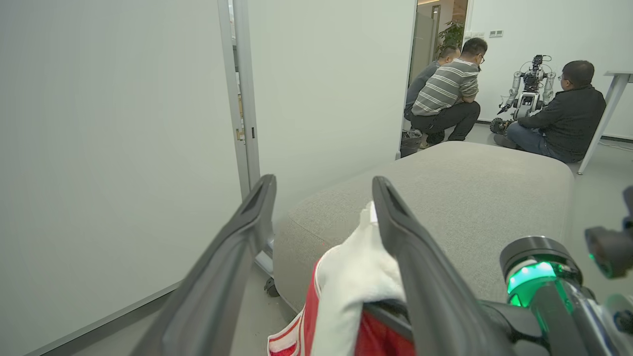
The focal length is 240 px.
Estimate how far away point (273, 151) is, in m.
0.831
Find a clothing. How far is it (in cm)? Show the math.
Location: (451, 84)
Edges: (436, 71), (452, 105)
Span in the image = √((452 - 436)² + (105 - 71)²) = 38 px
True span ≈ 28.3 cm
Depth = focal length × true span / span in the image = 240 × 28.3 / 38 = 178.7 cm
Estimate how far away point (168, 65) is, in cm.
55.8
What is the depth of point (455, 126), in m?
2.003
